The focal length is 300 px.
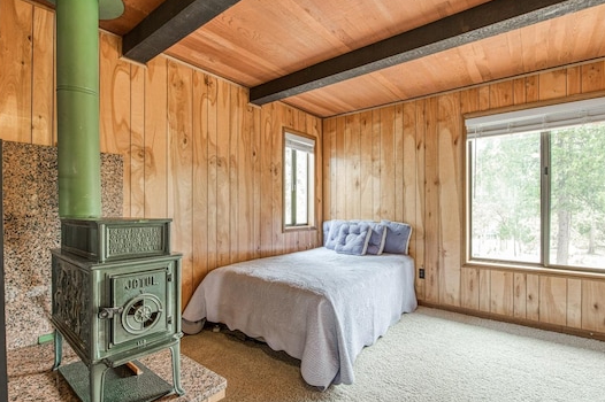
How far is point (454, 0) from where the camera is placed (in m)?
1.80

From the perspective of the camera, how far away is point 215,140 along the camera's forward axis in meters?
2.95

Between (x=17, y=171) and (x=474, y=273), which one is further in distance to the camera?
(x=474, y=273)

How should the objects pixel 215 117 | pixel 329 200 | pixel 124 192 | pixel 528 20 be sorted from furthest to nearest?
pixel 329 200 > pixel 215 117 > pixel 124 192 > pixel 528 20

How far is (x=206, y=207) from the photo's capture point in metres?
2.88

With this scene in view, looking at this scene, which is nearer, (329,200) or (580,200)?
(580,200)

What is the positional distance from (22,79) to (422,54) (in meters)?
2.59

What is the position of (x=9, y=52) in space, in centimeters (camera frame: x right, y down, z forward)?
(-171, -87, 185)

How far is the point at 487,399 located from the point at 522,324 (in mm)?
1445

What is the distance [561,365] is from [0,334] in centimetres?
315

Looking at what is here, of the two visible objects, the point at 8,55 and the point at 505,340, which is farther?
the point at 505,340

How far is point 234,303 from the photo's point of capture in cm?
252

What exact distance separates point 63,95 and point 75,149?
30 centimetres

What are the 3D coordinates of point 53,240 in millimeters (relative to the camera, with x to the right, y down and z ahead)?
(-1538, 246, 1949)

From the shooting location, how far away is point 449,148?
321 cm

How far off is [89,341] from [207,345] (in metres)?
1.40

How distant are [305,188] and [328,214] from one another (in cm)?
50

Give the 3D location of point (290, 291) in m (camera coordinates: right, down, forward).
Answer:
(-0.08, 0.64, 2.16)

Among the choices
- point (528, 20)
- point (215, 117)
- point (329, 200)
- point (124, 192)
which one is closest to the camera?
point (528, 20)

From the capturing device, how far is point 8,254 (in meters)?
1.80

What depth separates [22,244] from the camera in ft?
6.06

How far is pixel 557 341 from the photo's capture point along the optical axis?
2431mm

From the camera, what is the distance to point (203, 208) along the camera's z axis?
9.35 ft
